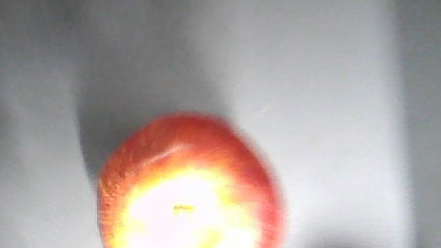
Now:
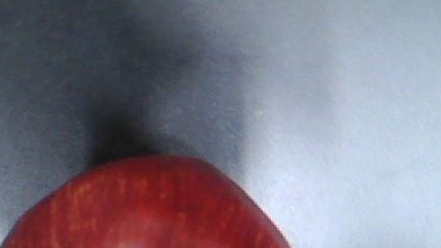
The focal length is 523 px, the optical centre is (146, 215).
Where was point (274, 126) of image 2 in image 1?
[260, 110]
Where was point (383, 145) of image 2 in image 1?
[329, 123]
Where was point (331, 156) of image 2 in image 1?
[297, 130]
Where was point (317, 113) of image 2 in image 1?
[286, 102]
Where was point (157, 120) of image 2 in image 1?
[188, 106]
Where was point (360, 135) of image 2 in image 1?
[314, 117]
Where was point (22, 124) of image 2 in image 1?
[105, 107]
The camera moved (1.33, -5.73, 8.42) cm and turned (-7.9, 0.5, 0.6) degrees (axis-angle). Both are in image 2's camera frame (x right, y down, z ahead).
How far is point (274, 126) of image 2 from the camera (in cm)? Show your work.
Match in image 1: (260, 110)
Lens distortion: small
Without the rotation = (260, 110) rotated by (7.9, -0.5, -0.6) degrees = (258, 31)
Disparity in y = 31 - 126 = -95 px
Pixels from centre = 31 - 215 = -184 px
Depth = (focal length * move down - pixels from centre * move ahead) / disparity = (523 * (-5.73) - (-184) * 8.42) / (-95) = (-2996.79 - (-1549.28)) / (-95) = -1447.51 / (-95) = 15.2 cm
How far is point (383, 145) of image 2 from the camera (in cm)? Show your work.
Match in image 1: (329, 123)
Lens distortion: small
Without the rotation = (329, 123) rotated by (7.9, -0.5, -0.6) degrees = (329, 45)
Disparity in y = 45 - 145 = -100 px
Pixels from centre = 45 - 215 = -170 px
Depth = (focal length * move down - pixels from centre * move ahead) / disparity = (523 * (-5.73) - (-170) * 8.42) / (-100) = (-2996.79 - (-1431.4)) / (-100) = -1565.39 / (-100) = 15.7 cm
